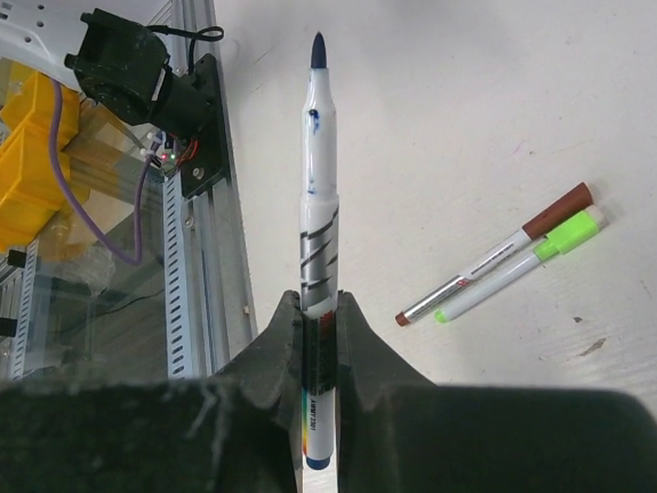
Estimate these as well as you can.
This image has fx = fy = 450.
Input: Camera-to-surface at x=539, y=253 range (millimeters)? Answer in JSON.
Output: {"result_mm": 258}
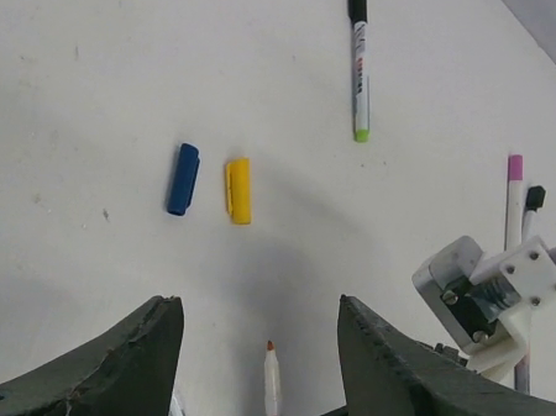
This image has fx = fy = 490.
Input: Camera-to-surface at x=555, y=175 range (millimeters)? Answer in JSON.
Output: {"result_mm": 589}
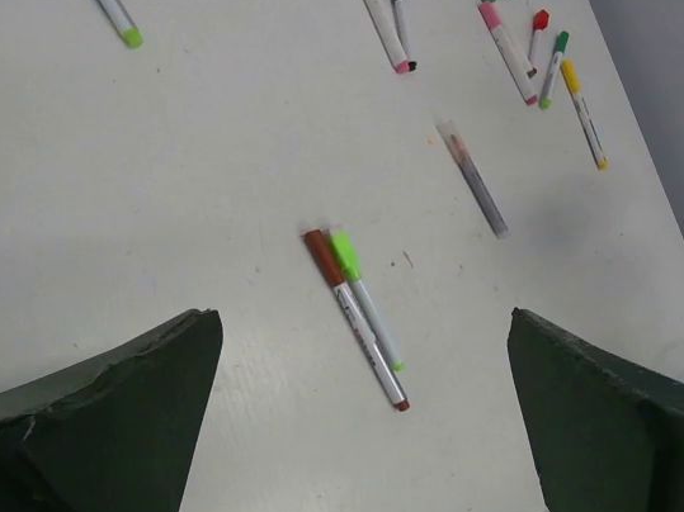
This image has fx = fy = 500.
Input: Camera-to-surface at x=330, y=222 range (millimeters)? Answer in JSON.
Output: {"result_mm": 364}
